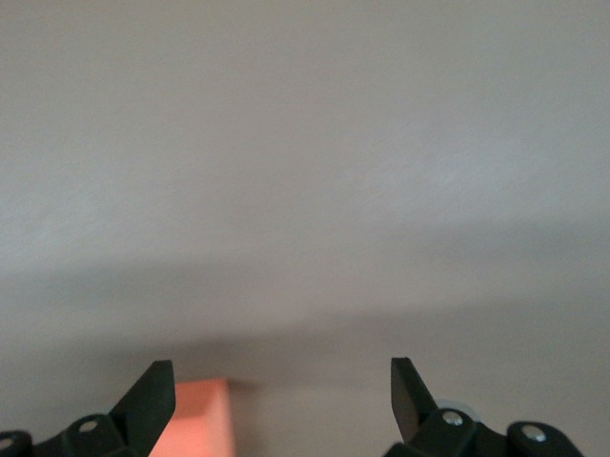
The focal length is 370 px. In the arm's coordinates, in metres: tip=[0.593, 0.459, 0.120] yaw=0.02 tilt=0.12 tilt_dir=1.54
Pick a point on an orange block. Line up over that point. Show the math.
Orange block: pixel (197, 430)
Where the gripper would land: (290, 311)
Offset right in the image ≈ -0.062 m
Offset up in the image ≈ -0.073 m
Image right, in the arm's axes = (cos(yaw), sin(yaw)) = (cos(0.02), sin(0.02)) = (1.000, 0.020)
Image up, in the arm's axes = (-sin(yaw), cos(yaw)) = (-0.020, 1.000)
Move = offset right × image right + offset up × image up = -0.062 × (1.000, 0.020) + (-0.073) × (-0.020, 1.000) = (-0.061, -0.074) m
Target = tip + move = (0.593, 0.459) + (-0.061, -0.074) = (0.532, 0.385) m
Distance to move = √((-0.061)² + (-0.074)²) = 0.096 m
Already lined up (within 0.02 m)? 0.096 ≥ 0.02, so no
